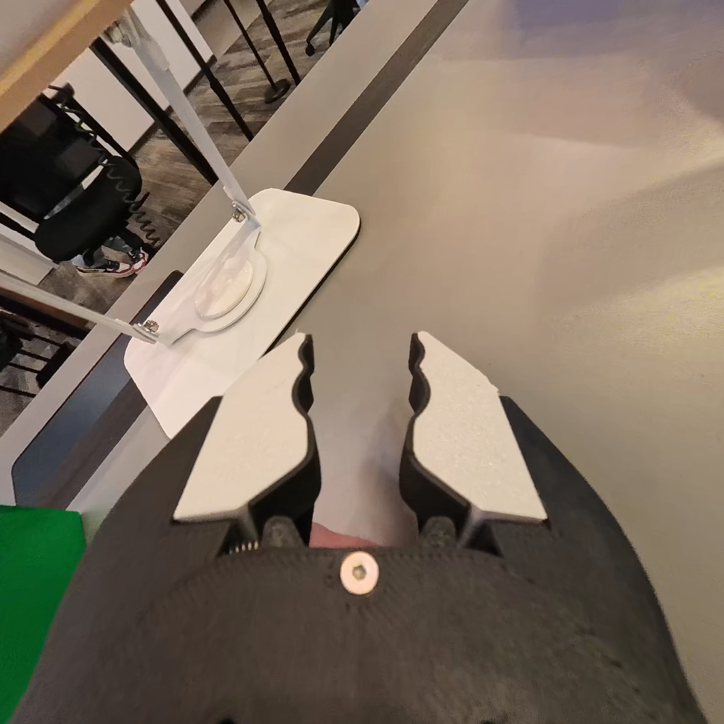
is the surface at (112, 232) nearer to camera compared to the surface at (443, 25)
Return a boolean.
False
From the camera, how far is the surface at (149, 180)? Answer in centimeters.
280.5 centimeters.
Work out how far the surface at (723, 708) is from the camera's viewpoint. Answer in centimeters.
8.9 centimeters.
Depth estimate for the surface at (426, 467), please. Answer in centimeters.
7.0 centimeters.
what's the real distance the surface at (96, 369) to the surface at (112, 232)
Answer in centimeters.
149.0 centimeters.
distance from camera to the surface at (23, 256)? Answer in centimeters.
264.5 centimeters.
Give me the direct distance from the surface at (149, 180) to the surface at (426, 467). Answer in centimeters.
377.8 centimeters.
